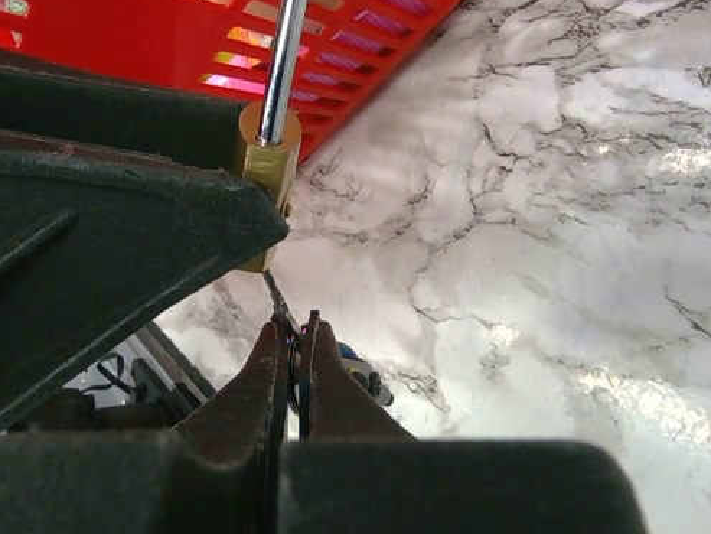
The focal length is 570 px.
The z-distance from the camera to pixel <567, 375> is 239 millimetres.
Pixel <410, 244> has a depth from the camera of 307 millimetres.
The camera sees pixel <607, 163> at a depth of 228 millimetres.
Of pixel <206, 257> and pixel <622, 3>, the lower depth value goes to pixel <206, 257>.
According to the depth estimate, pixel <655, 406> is 213 millimetres from the camera.
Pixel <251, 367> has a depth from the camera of 110 millimetres.
